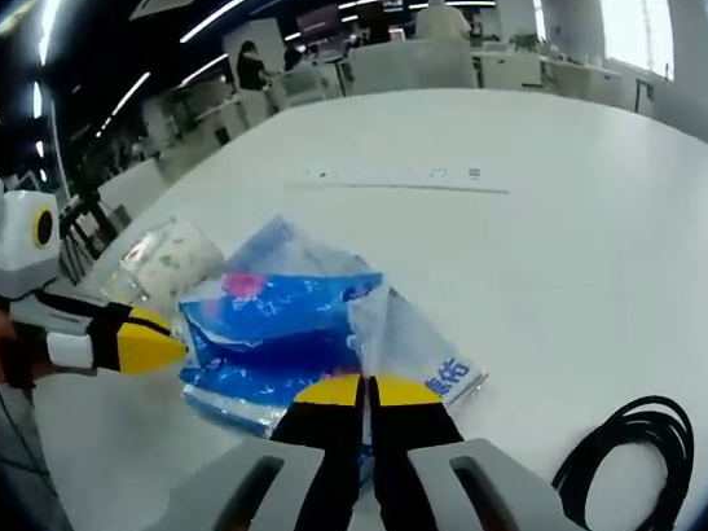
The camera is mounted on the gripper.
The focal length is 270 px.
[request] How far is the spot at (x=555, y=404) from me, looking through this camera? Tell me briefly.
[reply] Approximately 4.2 inches.
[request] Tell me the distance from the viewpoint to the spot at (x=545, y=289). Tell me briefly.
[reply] Approximately 6.3 inches.
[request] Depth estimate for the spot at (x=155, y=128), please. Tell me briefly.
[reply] Approximately 139.8 inches.
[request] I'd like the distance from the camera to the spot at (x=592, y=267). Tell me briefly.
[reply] 6.1 inches from the camera.
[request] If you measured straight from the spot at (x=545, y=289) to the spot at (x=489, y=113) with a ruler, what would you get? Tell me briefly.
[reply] Best guess: 17.3 inches.
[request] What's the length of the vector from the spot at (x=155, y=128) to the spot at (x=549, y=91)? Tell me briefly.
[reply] ~268.2 inches
